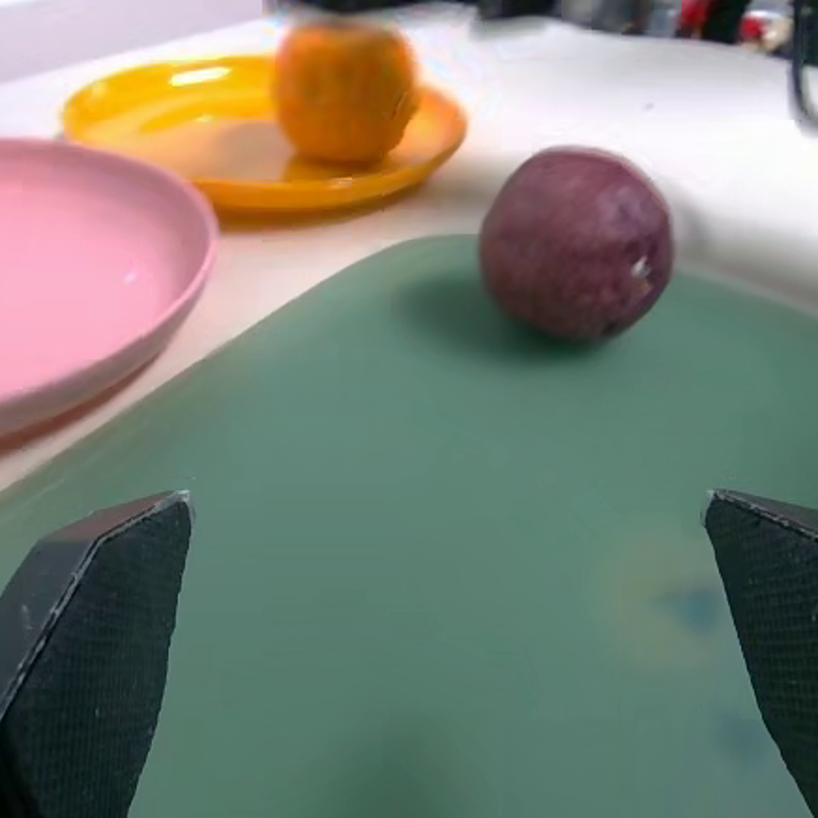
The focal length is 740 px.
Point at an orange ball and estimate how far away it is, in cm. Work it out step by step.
Position in the image: (345, 87)
Endpoints: (274, 94), (414, 94)
Size in the image = 414 − 274 = 140 px
Actual size ≈ 6.7 cm
Depth = focal length × actual size ÷ size in the image = 740 × 6.7 ÷ 140 = 35.4 cm
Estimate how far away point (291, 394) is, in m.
0.225
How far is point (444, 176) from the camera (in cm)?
36.7
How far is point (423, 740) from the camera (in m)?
0.138
